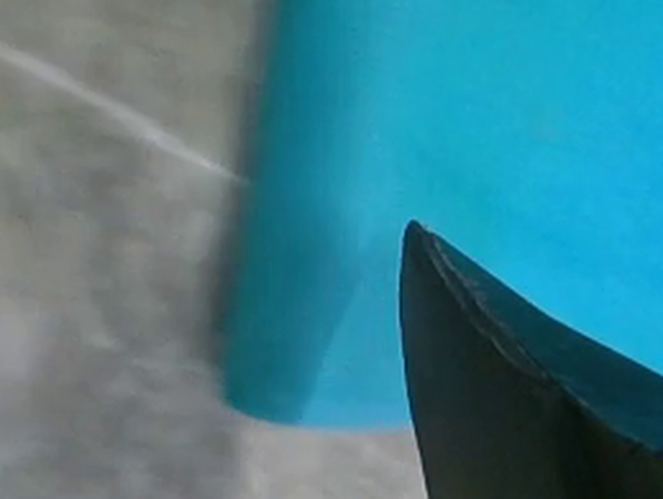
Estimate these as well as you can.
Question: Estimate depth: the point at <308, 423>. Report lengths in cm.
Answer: 20.4 cm

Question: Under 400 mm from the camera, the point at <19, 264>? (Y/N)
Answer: Y

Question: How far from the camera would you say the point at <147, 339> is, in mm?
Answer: 186 mm

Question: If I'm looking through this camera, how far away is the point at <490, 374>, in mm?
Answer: 101 mm

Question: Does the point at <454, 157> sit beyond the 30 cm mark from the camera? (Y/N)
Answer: N

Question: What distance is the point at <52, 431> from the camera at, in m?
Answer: 0.188 m

